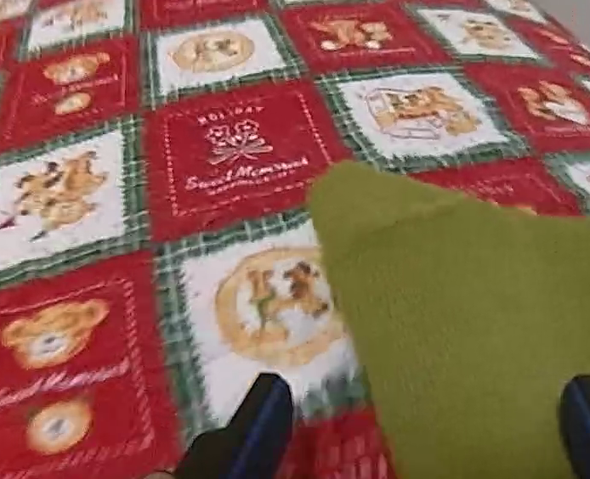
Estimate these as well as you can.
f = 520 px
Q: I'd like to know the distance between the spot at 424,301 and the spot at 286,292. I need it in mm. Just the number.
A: 54
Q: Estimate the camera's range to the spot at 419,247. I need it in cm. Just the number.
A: 16.4
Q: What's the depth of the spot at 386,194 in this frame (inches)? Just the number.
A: 7.4
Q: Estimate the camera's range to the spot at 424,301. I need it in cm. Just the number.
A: 15.1
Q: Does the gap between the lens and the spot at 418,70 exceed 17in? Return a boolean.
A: False
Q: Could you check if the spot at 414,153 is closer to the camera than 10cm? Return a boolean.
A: False
